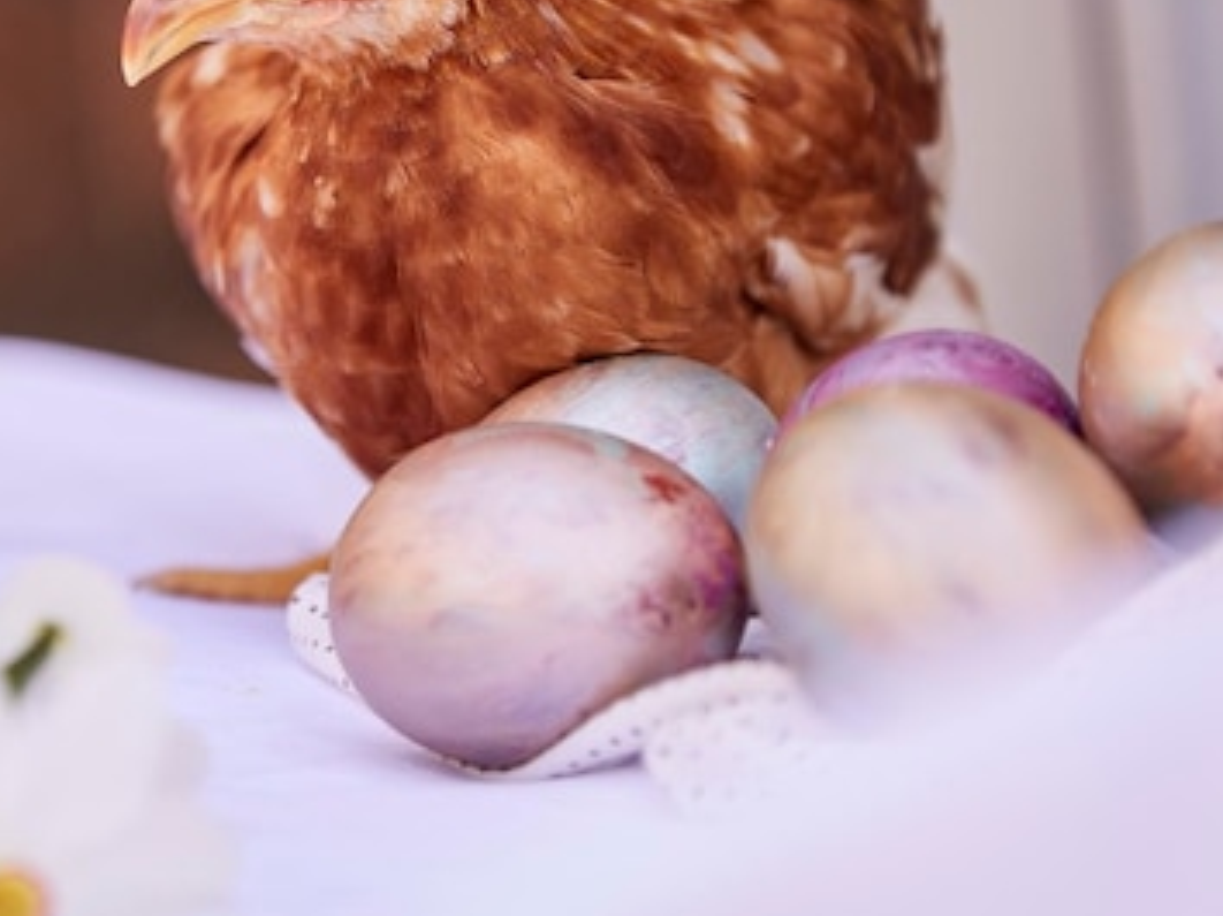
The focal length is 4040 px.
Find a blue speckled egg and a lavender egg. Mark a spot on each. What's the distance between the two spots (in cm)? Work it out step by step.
Blue speckled egg: pixel (661, 416), depth ≈ 56.5 cm
Lavender egg: pixel (526, 585), depth ≈ 51.8 cm
Difference across the image ≈ 2.9 cm
Depth difference = 56.5 − 51.8 = 4.7 cm
Distance = √(difference across the image² + depth difference²) = √(2.9² + 4.7²) = 5.5 cm
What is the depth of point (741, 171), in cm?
59.8
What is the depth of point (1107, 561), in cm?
49.9
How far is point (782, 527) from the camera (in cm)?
50.7
